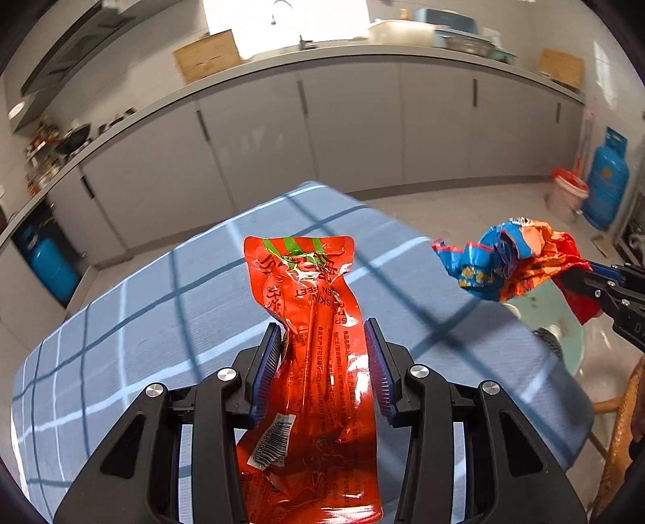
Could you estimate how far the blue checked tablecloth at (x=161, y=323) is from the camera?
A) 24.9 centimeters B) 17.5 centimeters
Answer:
A)
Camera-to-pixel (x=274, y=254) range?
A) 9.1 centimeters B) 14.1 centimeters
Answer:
B)
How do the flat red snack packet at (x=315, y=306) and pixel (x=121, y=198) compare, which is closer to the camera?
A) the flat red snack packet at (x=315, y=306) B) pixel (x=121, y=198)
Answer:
A)
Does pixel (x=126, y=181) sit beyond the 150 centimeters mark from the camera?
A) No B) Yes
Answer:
A)
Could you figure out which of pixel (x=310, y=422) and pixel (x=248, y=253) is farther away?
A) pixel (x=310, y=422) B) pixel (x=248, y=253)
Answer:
B)
